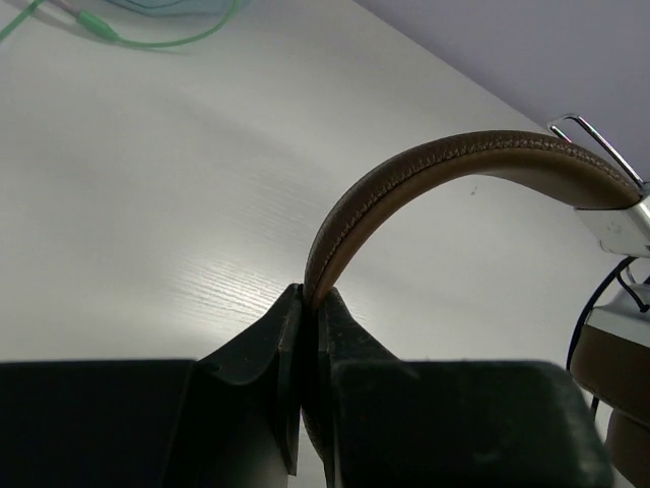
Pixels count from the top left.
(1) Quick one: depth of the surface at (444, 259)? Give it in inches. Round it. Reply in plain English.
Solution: The camera is separated from the surface at (444, 259) by 17 inches.
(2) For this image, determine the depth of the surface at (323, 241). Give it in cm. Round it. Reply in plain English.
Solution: The surface at (323, 241) lies at roughly 12 centimetres from the camera.
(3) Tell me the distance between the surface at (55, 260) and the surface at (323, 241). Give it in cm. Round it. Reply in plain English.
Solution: As the crow flies, the surface at (55, 260) to the surface at (323, 241) is 23 centimetres.
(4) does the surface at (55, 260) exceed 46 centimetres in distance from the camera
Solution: No.
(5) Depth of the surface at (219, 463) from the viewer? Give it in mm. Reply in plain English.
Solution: The depth of the surface at (219, 463) is 49 millimetres.
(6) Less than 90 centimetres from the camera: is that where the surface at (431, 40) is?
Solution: Yes.
